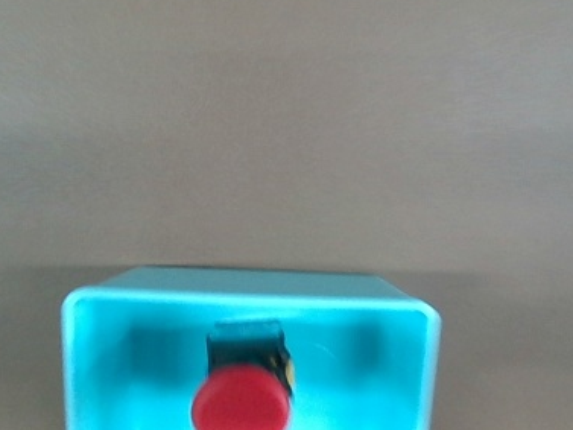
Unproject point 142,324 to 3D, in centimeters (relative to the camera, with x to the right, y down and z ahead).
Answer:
(-7.4, 5.6, 30.3)

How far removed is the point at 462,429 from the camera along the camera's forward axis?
0.312 metres

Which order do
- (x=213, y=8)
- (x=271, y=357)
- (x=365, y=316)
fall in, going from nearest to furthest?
(x=271, y=357)
(x=213, y=8)
(x=365, y=316)

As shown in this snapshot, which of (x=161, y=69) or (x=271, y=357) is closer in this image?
(x=271, y=357)

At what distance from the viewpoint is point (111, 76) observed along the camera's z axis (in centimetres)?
28.1

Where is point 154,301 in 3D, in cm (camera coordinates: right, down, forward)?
(-6.7, 4.4, 30.1)

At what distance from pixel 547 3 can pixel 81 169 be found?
0.236 meters

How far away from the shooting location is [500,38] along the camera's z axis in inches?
11.07

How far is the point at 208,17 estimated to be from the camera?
27.8cm

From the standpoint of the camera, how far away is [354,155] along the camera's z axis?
0.289 metres

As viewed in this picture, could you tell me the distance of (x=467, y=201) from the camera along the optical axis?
0.293m

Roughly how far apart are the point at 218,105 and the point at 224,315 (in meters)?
0.105

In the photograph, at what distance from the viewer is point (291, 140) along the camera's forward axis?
0.287 meters

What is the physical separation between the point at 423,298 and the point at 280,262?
0.076 metres

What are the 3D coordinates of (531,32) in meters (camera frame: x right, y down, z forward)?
(0.117, -0.087, 0.281)

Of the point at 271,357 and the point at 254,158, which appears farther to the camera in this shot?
the point at 254,158

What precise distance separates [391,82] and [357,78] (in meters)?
0.016

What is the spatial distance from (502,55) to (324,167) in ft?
0.331

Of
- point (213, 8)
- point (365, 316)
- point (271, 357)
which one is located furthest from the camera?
point (365, 316)

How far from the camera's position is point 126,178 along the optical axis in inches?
11.36

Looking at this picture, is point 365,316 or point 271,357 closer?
point 271,357

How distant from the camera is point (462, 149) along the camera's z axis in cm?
28.9

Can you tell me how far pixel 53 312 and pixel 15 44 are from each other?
12.8 centimetres
